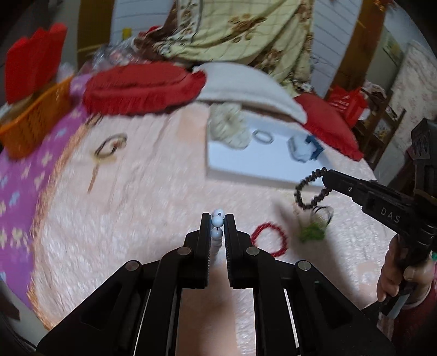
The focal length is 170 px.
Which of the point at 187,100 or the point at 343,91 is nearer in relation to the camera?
the point at 187,100

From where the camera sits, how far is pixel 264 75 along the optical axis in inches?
20.53

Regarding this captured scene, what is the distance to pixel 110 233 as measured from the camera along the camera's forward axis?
19.4 cm

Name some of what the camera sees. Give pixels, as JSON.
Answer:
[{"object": "red bracelet", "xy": [269, 238]}, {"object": "white bead bracelet", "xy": [217, 219]}, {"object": "brown bangle", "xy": [111, 148]}, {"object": "white tray", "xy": [246, 172]}, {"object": "orange basket", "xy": [33, 123]}]

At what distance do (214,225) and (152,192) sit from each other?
0.17m

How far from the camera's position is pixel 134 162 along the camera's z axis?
0.933 feet

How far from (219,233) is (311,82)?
4.810ft

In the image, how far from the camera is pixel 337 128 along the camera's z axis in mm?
523

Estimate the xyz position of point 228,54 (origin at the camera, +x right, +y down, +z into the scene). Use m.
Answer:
(0.066, -0.685, 0.737)

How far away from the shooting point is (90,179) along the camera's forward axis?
23.8 cm

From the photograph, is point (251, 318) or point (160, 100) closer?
point (251, 318)

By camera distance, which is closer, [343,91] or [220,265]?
[220,265]

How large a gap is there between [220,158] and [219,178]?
5.8 centimetres

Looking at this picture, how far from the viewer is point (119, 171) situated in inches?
10.38

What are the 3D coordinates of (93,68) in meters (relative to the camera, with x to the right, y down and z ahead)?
(-0.613, -0.554, 0.525)

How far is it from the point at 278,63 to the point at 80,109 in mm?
1084

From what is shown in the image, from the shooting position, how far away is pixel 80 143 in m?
0.28

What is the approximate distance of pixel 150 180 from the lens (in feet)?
0.88
